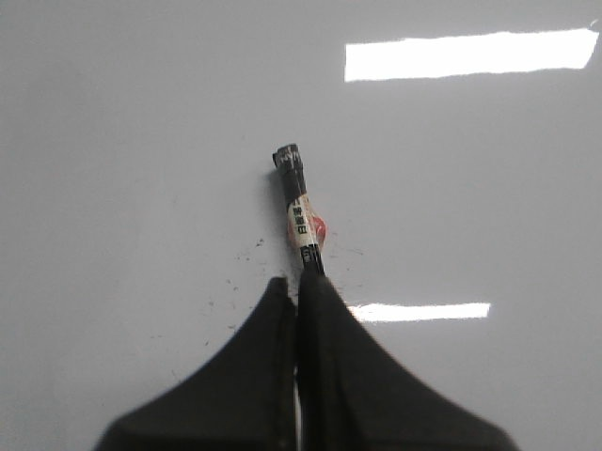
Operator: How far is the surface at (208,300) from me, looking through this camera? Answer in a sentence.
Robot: The camera is 0.352 meters from the surface at (208,300).
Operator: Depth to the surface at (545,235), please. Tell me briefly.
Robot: Approximately 0.367 meters.
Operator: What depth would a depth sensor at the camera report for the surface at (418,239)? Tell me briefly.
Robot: Around 0.366 meters.
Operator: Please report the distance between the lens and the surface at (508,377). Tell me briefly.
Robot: Maybe 0.337 meters.
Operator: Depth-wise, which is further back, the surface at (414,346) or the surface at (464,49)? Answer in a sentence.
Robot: That would be the surface at (464,49).
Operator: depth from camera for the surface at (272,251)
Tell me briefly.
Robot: About 0.363 meters.
